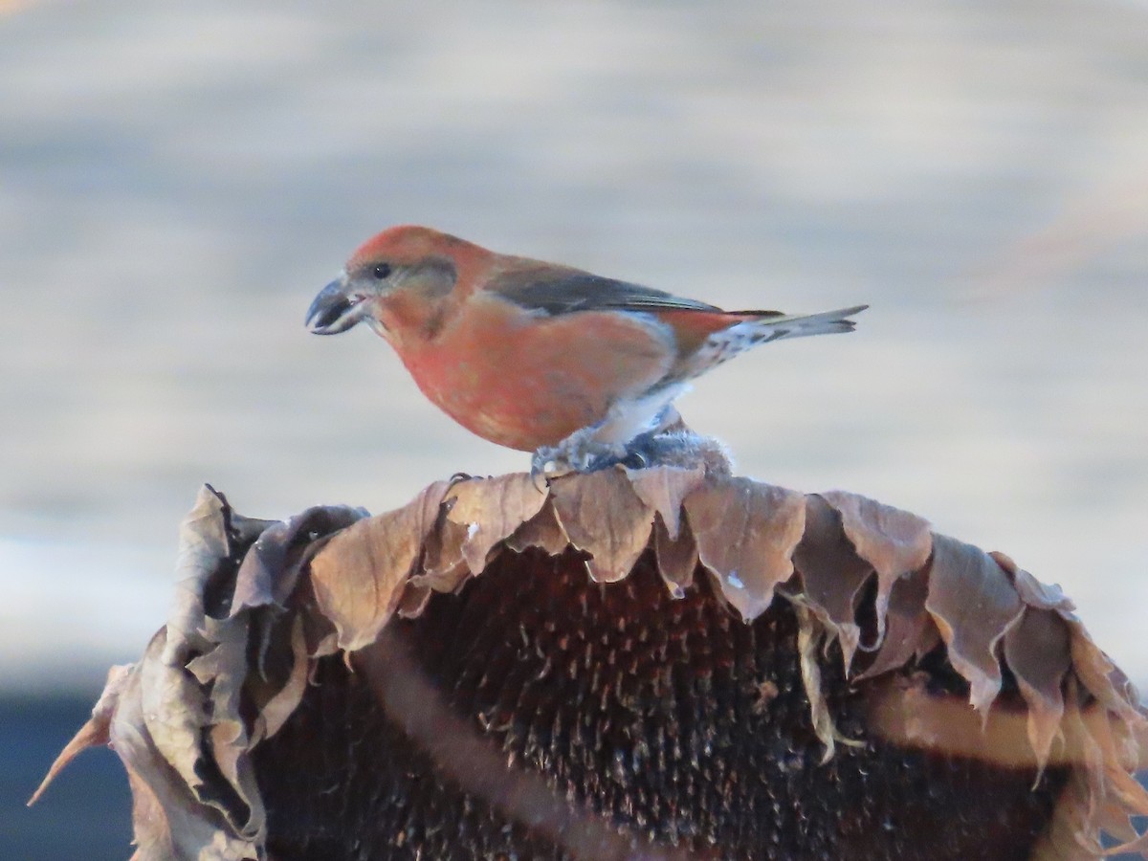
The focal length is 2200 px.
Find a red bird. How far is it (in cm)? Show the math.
Location: (540, 341)
Endpoints: (311, 304), (849, 327)
Apparent span = √((849 - 311)² + (327 - 304)²) = 538 px
Real span ≈ 15.3 cm
Distance from the camera = focal length × real span / apparent span = 2200 × 15.3 / 538 = 62.6 cm
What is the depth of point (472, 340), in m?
0.621
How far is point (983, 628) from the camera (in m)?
0.435
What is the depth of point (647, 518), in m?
0.426
